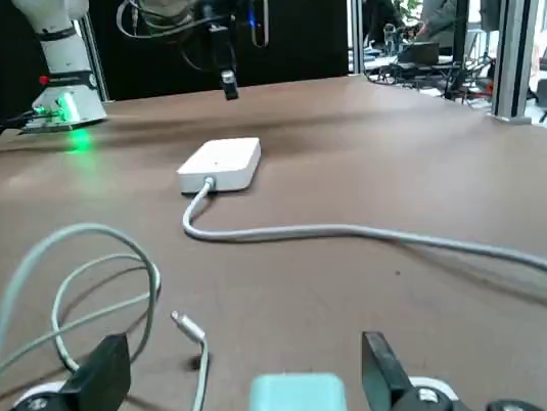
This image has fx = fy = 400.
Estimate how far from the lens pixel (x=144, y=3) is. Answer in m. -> Roughly 0.633 m
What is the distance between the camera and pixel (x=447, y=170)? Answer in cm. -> Roughly 48.0 cm
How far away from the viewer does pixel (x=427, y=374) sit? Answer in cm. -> Roughly 20.0 cm
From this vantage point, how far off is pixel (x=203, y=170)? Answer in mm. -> Roughly 478 mm
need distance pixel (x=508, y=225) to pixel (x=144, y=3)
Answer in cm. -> Roughly 61.3 cm
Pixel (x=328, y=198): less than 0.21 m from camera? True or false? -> False
